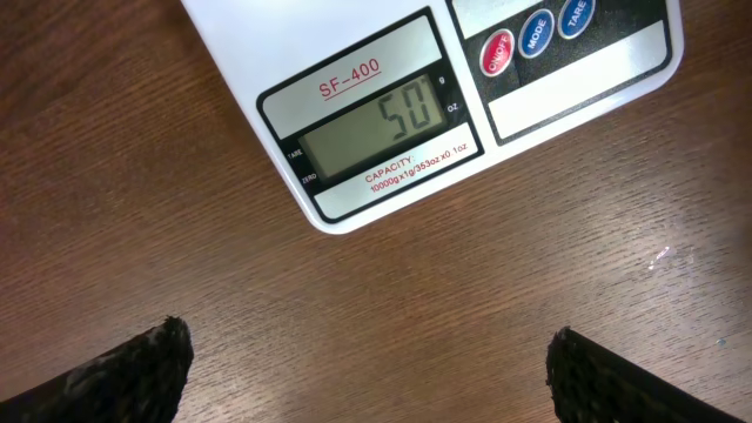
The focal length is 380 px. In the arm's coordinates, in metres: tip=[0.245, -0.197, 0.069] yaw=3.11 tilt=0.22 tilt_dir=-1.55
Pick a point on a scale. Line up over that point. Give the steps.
Scale: pixel (397, 92)
Spot straight below the gripper: (378, 245)
Offset right in the picture ≈ 0.007 m
Offset up in the picture ≈ 0.064 m
Picture right, in the arm's axes = (cos(yaw), sin(yaw)) = (cos(3.11), sin(3.11)) = (-1.000, 0.032)
Picture up, in the arm's axes = (-sin(yaw), cos(yaw)) = (-0.032, -1.000)
Move = offset right × picture right + offset up × picture up = 0.007 × (-1.000, 0.032) + 0.064 × (-0.032, -1.000) = (-0.009, -0.064) m
Goal = tip + move = (0.245, -0.197) + (-0.009, -0.064) = (0.236, -0.261) m
Distance to move = √((-0.009)² + (-0.064)²) = 0.065 m
Lined up before the move (within 0.02 m)? 0.065 ≥ 0.02, so no
